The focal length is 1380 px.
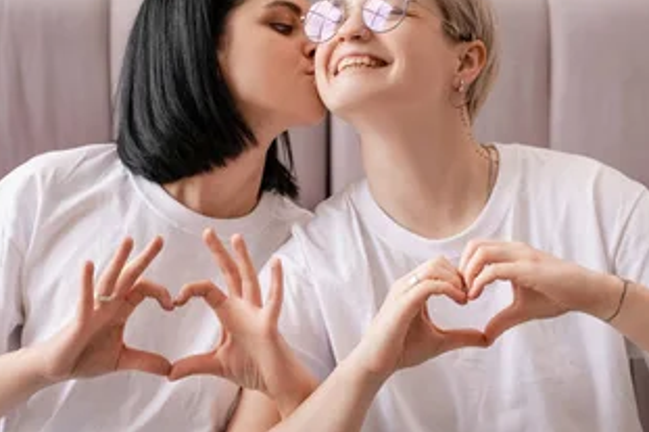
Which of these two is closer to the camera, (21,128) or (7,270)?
(7,270)

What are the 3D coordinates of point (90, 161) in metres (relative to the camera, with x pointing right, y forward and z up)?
(-0.25, 1.48, 0.06)

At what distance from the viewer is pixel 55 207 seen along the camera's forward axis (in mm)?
1431

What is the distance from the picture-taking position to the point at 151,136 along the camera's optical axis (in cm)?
143

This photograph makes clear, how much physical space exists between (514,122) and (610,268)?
1.02m

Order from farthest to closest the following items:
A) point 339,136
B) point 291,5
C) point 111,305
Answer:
point 339,136 > point 291,5 > point 111,305

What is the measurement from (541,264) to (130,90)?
516 mm

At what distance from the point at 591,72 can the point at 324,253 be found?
1.13 metres

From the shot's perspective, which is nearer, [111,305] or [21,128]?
[111,305]

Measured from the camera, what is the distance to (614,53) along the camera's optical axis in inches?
95.6

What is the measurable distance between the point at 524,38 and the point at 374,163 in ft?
3.52

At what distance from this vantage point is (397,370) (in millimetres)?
1281

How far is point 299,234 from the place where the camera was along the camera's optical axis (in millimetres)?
1457

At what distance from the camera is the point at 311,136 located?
2345 millimetres

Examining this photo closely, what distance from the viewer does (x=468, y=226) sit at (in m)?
1.40

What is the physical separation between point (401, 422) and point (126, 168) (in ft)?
1.31

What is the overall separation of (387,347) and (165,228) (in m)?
0.34

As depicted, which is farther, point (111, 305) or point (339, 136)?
point (339, 136)

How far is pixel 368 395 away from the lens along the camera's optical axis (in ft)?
4.07

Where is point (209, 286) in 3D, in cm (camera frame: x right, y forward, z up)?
(-10, 124, -6)

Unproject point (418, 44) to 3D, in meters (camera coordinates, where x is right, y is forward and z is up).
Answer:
(0.09, 1.37, 0.17)

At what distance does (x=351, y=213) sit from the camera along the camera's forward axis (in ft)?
4.79

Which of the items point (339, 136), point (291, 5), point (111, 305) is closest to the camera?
point (111, 305)
